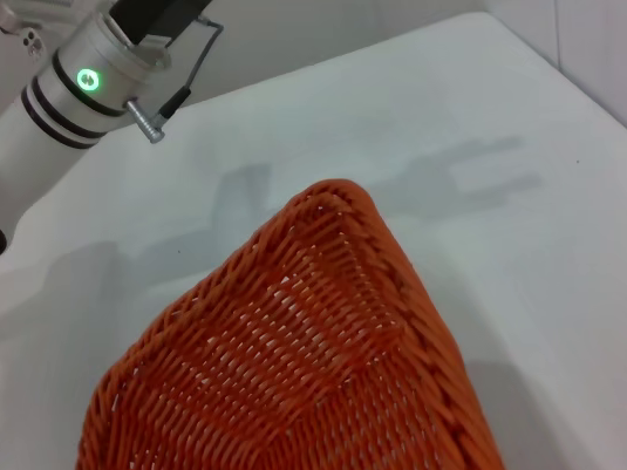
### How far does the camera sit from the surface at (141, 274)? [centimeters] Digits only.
62.3

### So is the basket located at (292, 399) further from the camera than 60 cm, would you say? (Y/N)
N

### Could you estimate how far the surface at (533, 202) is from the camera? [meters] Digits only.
0.542

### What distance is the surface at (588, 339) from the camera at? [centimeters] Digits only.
43.1

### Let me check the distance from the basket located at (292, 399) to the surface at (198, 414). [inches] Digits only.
2.3

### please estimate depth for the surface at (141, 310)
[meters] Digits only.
0.585

